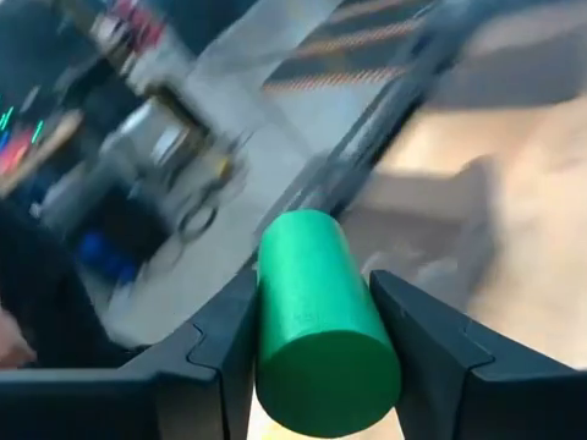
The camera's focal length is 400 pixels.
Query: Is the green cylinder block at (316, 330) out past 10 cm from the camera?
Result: Nope.
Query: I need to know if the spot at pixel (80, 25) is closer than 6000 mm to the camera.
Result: Yep.
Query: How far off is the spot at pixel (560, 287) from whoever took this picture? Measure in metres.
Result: That's 0.305 m.
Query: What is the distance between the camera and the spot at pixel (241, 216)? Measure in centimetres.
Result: It's 213.8 cm away.
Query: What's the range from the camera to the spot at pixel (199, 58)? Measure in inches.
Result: 153.0 in.
